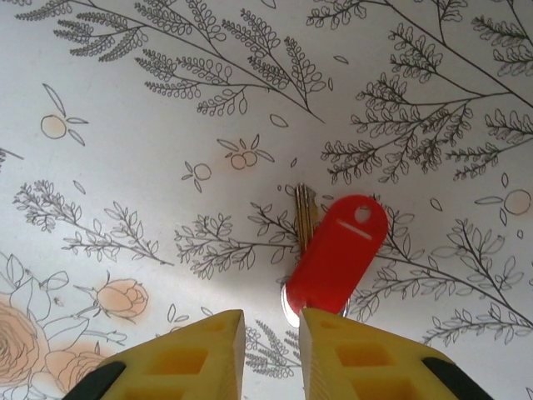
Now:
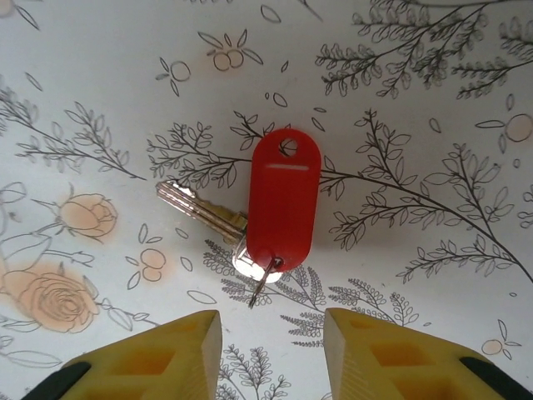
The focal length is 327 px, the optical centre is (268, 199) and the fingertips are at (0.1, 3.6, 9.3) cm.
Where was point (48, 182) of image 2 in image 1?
[88, 270]
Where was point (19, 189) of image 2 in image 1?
[63, 277]
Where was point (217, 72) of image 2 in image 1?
[234, 170]
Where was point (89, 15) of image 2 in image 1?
[126, 131]
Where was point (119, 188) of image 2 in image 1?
[150, 273]
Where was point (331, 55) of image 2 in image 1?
[335, 150]
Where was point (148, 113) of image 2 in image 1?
[175, 208]
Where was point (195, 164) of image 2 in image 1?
[217, 250]
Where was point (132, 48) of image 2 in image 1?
[161, 155]
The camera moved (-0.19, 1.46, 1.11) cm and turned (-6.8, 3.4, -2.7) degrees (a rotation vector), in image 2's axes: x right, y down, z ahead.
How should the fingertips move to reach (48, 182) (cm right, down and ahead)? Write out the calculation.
In image 1: (88, 270)
Lens distortion: small
With the camera's turn undone = (88, 270) rotated by (6.8, -3.4, 2.7) degrees = (63, 223)
Disparity in y = 223 - 182 = 41 px
Pixels from centre = 223 - 199 = 24 px
Depth = (focal length · move down - pixels from centre · move ahead) / disparity = (327 · 1.46 - 24 · 1.11) / 41 = (477.42 - 26.64) / 41 = 450.78 / 41 = 11.0 cm
Right of the camera = (x - centre x) · depth / focal length = (48 - 268) · 11.0 / 327 = -7.4 cm
Down from the camera = (y - centre y) · depth / focal length = (182 - 199) · 11.0 / 327 = -0.6 cm
From the fingertips = (right, down, depth) - fingertips = (-7.4, -0.6, 11.0) - (0.1, 3.6, 9.3) = (-7.5, -4.2, 1.7) cm
Would closing now pinch that exact spot? no
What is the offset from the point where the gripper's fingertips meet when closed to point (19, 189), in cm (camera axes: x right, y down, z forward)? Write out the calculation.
In image 1: (63, 277)
Lens distortion: small
With the camera's turn undone = (63, 277) rotated by (6.8, -3.4, 2.7) degrees = (37, 229)
Disparity in y = 229 - 189 = 40 px
Pixels from centre = 229 - 199 = 30 px
Depth = (focal length · move down - pixels from centre · move ahead) / disparity = (327 · 1.46 - 30 · 1.11) / 40 = (477.42 - 33.3) / 40 = 444.12 / 40 = 11.1 cm
Right of the camera ≈ -8.6 cm
Down from the camera ≈ -0.4 cm
From the fingertips = (right, down, depth) - fingertips = (-8.6, -0.4, 11.1) - (0.1, 3.6, 9.3) = (-8.7, -4.0, 1.8) cm
Would closing now pinch that exact spot? no
